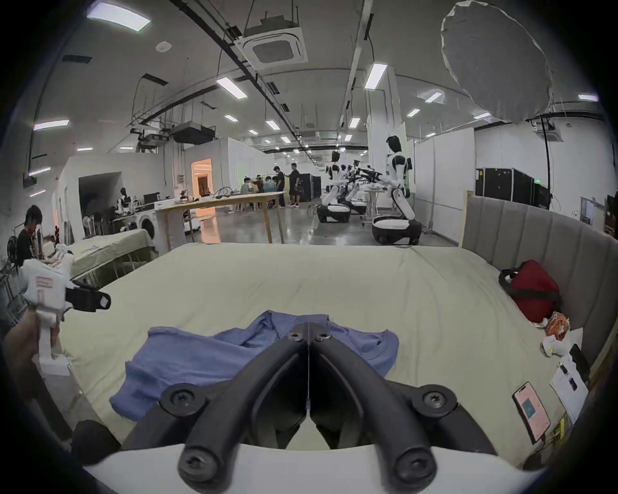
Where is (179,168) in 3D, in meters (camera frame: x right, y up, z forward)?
(-5.393, 3.287, 5.910)

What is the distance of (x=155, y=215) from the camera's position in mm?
1919

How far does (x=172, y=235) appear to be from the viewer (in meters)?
2.231

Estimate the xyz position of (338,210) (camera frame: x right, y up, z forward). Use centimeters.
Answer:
(59.2, 74.8, 364.4)

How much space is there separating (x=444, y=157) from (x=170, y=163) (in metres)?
8.714

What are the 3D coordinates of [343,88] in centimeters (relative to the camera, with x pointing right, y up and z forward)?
(131.4, 605.6, 514.3)

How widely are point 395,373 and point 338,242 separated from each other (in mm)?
2404

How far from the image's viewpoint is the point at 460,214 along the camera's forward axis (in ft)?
6.629

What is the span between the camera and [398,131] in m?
2.834

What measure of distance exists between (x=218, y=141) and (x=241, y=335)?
7750 millimetres

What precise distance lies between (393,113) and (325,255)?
6.067m

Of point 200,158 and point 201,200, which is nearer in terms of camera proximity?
point 201,200

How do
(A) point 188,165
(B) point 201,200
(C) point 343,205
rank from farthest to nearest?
(A) point 188,165 > (C) point 343,205 > (B) point 201,200

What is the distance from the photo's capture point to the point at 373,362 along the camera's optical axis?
0.286 m

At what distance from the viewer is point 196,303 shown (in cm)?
51.6

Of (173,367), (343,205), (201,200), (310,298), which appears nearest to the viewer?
(173,367)

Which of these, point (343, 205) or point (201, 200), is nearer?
point (201, 200)

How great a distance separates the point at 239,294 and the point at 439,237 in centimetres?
319.1

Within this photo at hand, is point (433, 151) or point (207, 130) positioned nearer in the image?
point (433, 151)

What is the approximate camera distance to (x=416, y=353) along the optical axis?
31.7cm

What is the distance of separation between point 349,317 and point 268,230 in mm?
1596

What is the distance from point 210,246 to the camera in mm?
1126

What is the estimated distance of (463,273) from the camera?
610mm
